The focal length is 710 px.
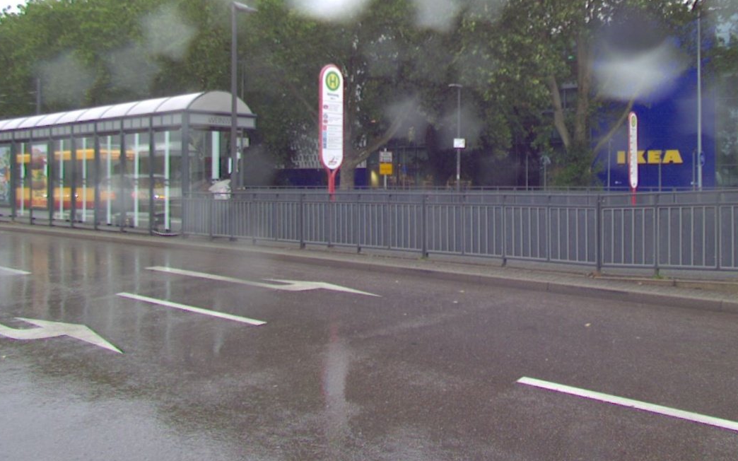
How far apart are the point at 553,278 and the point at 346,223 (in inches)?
162

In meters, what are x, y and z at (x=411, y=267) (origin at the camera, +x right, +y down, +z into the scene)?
(0.61, 0.50, 9.98)

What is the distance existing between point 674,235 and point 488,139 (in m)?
41.3

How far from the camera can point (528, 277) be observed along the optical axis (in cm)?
866

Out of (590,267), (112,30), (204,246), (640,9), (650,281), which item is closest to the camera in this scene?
(650,281)

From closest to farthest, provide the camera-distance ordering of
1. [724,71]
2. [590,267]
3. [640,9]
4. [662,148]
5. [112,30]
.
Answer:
[590,267], [640,9], [724,71], [112,30], [662,148]

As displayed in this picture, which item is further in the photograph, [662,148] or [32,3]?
[32,3]

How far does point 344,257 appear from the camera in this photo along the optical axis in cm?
1128

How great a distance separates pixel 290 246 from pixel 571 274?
6.01m

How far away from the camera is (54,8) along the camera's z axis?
5761cm

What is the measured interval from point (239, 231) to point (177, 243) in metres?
1.72

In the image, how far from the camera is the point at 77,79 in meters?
58.9

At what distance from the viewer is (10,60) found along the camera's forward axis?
6344 centimetres

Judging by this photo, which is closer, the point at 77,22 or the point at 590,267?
the point at 590,267

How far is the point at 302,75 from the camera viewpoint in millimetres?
50489

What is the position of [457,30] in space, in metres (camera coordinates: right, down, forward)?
(4.42, -9.59, 34.00)

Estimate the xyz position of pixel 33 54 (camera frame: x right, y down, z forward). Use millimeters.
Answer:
(-27328, -14093, 59454)

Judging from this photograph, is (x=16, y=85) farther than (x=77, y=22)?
Yes

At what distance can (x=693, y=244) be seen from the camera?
24.9ft

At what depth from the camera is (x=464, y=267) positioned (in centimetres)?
966

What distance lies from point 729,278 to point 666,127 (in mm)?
53772

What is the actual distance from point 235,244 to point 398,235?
442 cm

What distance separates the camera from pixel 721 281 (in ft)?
23.8
